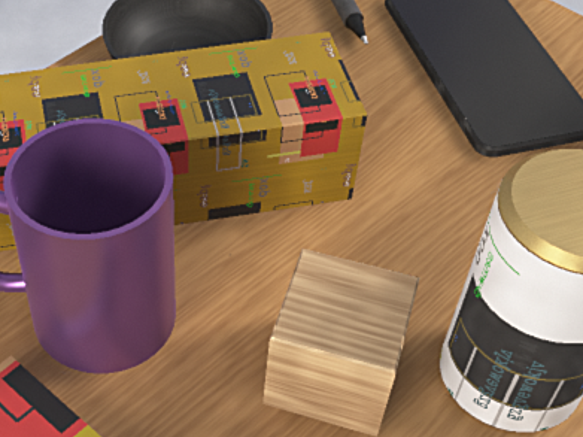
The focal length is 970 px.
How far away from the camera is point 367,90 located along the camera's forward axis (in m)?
0.614

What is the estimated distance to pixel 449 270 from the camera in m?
0.521

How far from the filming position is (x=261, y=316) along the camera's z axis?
1.610ft

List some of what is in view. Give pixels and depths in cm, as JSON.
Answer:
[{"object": "mug", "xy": [84, 278], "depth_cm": 40.5}, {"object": "can", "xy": [552, 285], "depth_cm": 37.9}, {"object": "block", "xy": [339, 340], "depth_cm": 41.8}]

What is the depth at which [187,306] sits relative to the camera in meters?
0.491

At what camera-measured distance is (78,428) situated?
0.426 metres

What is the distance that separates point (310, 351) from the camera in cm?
41.5

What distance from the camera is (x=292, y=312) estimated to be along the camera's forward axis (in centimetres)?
42.6
